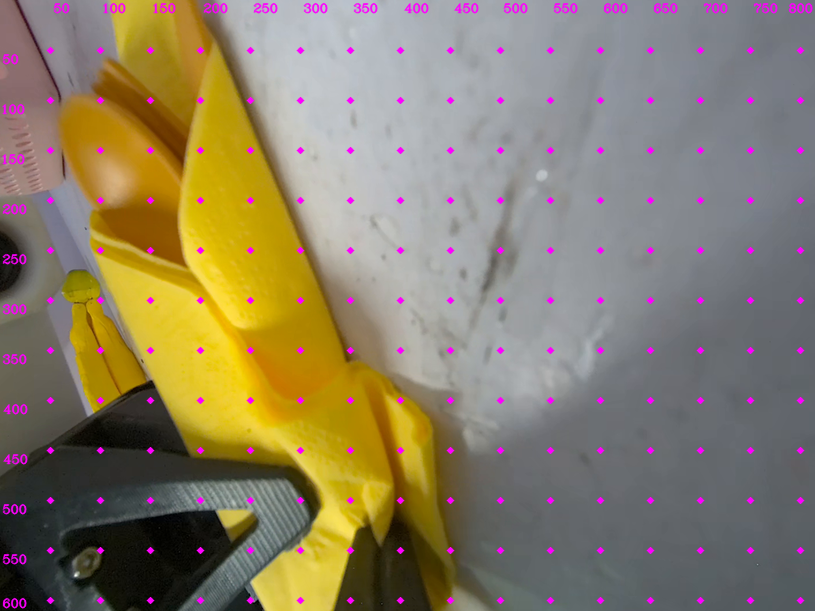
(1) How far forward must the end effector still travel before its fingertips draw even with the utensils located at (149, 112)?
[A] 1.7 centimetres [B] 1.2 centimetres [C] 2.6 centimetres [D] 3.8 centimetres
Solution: D
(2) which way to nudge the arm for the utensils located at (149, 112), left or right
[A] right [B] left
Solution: B
